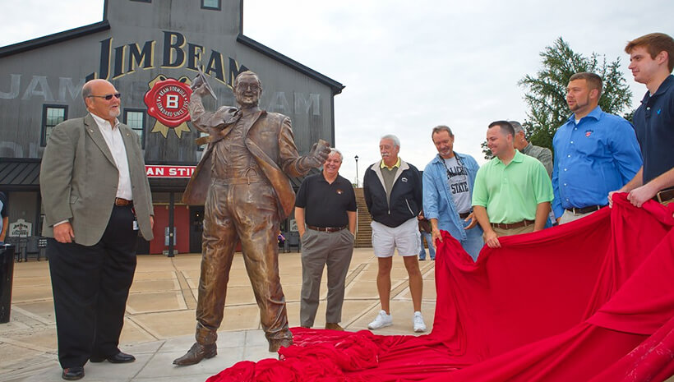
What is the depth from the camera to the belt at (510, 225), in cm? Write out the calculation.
Edges: (492, 226), (534, 222)
Physical size across the view ≈ 37.1 cm
Apparent size = √((534 - 492)² + (226 - 222)²) = 42 px
Focal length ≈ 430 px
Distance = focal length × physical size / apparent size = 430 × 37.1 / 42 = 379.8 cm
